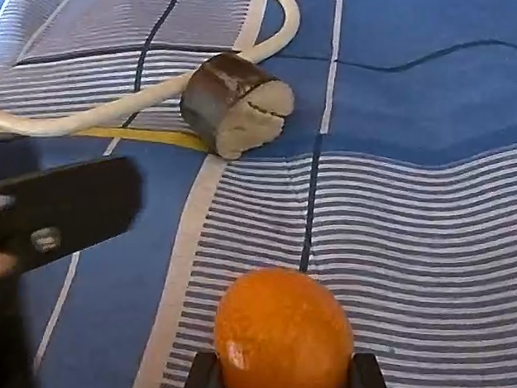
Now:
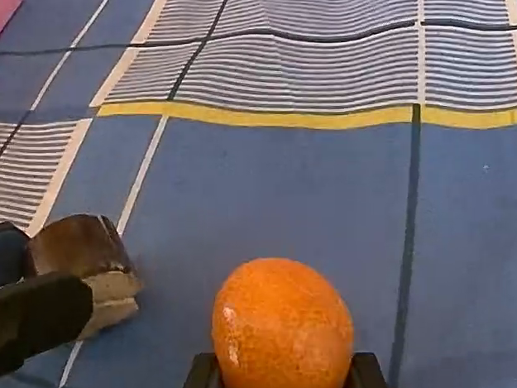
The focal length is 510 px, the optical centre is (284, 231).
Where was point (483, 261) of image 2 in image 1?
out of view
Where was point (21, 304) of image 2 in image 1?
moved
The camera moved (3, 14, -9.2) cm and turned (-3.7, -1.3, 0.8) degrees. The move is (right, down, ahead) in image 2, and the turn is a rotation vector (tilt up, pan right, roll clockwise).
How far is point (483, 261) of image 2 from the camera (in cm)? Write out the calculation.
Same point in image 1: out of view, so can't triangulate
Depth by eye ~ 13.5 cm
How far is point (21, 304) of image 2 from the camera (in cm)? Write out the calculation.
Same point in image 1: it moved, so can't triangulate
Depth by eye ~ 10.3 cm
